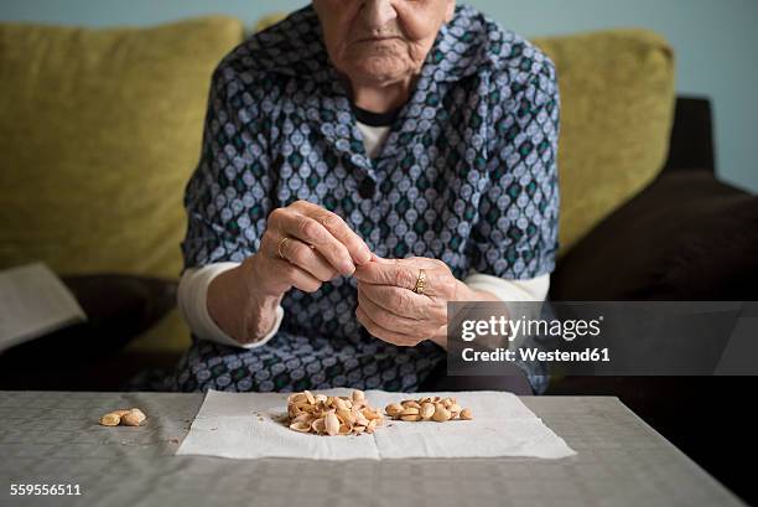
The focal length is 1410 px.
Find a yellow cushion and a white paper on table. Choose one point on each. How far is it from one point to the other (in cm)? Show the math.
Yellow cushion: at (608, 122), depth ≈ 187.0 cm
White paper on table: at (389, 441), depth ≈ 112.7 cm
Offset in the image plane ≈ 43.9 cm
Depth offset = 187.0 − 112.7 = 74.3 cm
Distance = √(offset in the image plane² + depth offset²) = √(43.9² + 74.3²) = 86.3 cm
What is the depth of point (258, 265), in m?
1.288
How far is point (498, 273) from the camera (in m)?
1.407
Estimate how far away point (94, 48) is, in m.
1.987
